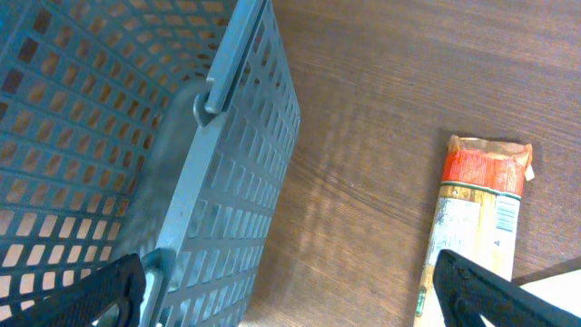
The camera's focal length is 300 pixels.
distance to the blue basket near (109, 118) minus distance to pixel (519, 168) ... 5 cm.
estimated depth of pixel (50, 45) ... 30 cm.
distance from camera to pixel (115, 152) ... 41 cm.
pixel (478, 201) observed depth ... 33 cm.
pixel (193, 207) depth (from camera) ... 15 cm.
deeper object, pixel (28, 169) vs pixel (541, 95) ... Pixel (541, 95).
